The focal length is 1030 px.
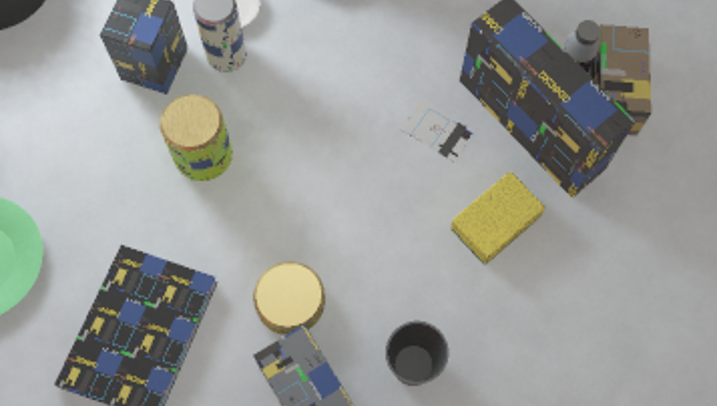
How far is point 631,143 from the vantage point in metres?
1.362

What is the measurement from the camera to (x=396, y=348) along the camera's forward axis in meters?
1.243

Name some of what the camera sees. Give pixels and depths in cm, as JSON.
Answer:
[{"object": "box", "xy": [145, 39], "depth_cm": 127.1}, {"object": "can", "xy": [219, 29], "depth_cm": 128.0}, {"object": "book", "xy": [137, 332], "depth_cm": 125.6}]

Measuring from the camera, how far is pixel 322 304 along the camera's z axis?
125.7 centimetres

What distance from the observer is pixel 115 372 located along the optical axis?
1241 mm

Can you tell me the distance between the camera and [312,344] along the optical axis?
3.923ft

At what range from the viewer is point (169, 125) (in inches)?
49.16

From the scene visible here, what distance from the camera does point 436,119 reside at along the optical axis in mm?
1372
